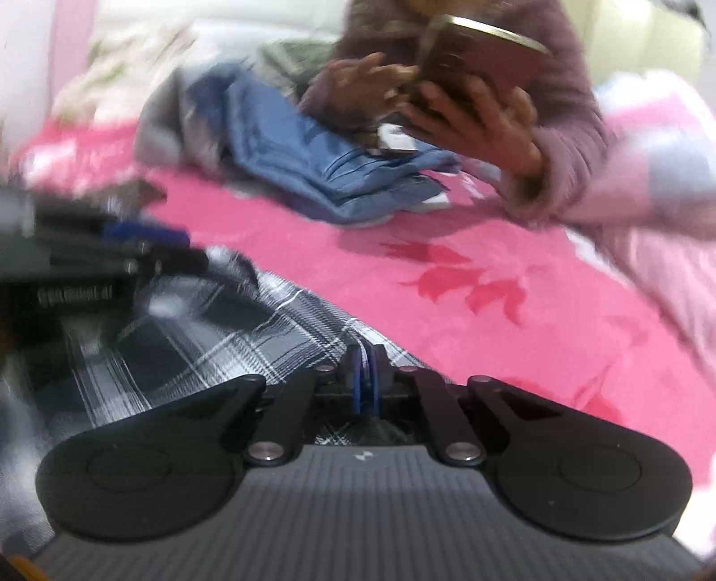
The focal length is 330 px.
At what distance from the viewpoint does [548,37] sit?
364 millimetres

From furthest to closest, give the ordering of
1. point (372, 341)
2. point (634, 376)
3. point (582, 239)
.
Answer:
point (582, 239)
point (634, 376)
point (372, 341)

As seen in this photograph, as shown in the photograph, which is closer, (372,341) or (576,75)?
(372,341)

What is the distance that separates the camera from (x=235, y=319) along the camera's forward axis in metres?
0.162

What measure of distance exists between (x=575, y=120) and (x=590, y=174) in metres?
0.090

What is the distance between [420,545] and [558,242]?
45.7 centimetres

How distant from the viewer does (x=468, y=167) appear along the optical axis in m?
0.545

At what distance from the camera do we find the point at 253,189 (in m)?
0.337

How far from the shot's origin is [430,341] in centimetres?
21.7

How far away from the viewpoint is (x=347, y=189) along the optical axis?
0.327 m

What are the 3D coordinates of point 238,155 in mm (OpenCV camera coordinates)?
(-132, -132, 311)

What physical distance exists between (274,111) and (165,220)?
0.606ft

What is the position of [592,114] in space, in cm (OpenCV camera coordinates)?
(36.7, -27.1, 39.6)

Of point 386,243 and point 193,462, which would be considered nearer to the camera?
point 193,462

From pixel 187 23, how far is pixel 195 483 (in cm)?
92.5

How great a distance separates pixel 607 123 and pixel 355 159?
0.443 metres

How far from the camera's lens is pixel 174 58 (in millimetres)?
555

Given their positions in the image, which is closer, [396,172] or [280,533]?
[280,533]

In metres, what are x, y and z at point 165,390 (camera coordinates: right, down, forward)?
(-0.092, 0.050, 0.126)

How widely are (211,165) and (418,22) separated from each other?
38.6cm

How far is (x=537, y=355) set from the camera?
0.221 meters

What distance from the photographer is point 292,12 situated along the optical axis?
0.767 metres

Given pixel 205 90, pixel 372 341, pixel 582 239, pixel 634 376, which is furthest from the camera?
pixel 582 239
